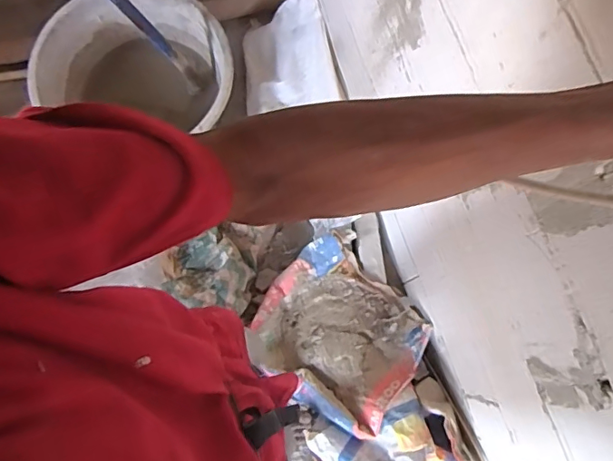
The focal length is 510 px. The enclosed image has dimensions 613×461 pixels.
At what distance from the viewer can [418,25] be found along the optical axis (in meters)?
0.827

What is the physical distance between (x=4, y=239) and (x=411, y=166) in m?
0.201

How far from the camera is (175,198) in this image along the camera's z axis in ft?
0.856

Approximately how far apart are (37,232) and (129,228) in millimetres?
41

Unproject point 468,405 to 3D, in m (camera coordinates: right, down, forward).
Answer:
(0.390, 0.421, 1.223)

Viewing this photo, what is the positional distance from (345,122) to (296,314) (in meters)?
1.124

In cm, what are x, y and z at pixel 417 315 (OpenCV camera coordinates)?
(29.3, 22.4, 134.0)

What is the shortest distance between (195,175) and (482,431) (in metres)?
1.159

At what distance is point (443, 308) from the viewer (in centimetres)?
120.9

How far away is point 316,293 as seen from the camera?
1.392 m

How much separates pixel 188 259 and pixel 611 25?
1210 mm

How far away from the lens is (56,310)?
0.250m

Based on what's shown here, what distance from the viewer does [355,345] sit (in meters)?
1.328

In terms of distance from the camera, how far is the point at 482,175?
0.949ft

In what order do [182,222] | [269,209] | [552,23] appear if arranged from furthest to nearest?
[552,23]
[269,209]
[182,222]

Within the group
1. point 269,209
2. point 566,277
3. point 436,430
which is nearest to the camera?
point 269,209

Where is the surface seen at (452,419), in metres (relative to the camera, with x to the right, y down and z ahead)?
(0.342, 0.445, 1.194)

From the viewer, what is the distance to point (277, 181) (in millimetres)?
303

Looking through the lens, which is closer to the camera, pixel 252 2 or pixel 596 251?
pixel 596 251

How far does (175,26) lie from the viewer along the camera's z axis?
1569mm

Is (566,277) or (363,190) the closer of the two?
(363,190)

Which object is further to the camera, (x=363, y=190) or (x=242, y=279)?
(x=242, y=279)

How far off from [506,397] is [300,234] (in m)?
0.711
